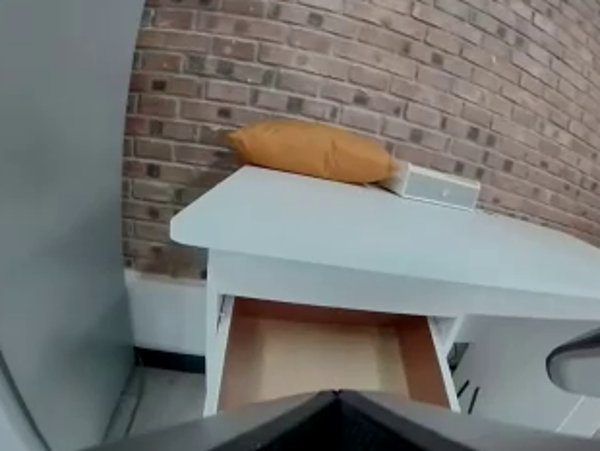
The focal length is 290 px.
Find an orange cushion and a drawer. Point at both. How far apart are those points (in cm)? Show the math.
Orange cushion: pixel (295, 148), depth ≈ 61.2 cm
Drawer: pixel (281, 349), depth ≈ 42.4 cm
Difference in the image plane ≈ 37.4 cm
Depth difference = 61.2 − 42.4 = 18.8 cm
Total distance = √(difference in the image plane² + depth difference²) = √(37.4² + 18.8²) = 41.9 cm
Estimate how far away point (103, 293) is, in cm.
62.6
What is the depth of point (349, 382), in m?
0.417
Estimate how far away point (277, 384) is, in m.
0.385
